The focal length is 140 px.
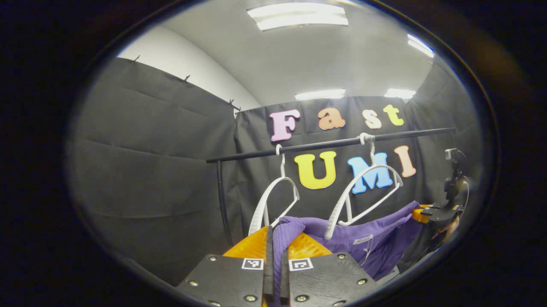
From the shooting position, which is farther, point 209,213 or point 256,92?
point 256,92

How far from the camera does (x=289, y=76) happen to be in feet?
6.841

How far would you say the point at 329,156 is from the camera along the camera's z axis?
1.006 meters

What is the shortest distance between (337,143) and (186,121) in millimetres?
932

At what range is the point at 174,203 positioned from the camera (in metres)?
0.562

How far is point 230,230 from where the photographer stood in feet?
2.614

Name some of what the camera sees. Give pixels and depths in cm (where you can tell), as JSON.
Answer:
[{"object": "black rail", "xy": [333, 143], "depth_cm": 30.9}, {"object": "purple knit garment", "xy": [363, 236]}]

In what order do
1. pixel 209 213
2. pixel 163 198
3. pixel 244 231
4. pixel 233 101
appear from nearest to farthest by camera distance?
pixel 163 198, pixel 209 213, pixel 244 231, pixel 233 101

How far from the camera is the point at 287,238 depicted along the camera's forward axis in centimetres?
9.4

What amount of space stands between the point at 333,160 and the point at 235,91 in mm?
1841

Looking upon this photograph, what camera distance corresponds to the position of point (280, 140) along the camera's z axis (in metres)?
1.151

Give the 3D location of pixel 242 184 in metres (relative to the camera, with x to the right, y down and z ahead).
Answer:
(-0.250, 0.266, 1.042)

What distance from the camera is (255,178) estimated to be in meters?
1.046

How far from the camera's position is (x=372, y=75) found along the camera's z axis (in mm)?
1683

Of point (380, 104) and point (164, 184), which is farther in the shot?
point (380, 104)

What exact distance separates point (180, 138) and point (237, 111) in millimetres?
826

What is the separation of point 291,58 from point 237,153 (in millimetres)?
1820

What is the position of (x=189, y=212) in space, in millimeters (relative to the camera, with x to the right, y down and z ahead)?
(-493, 385, 626)
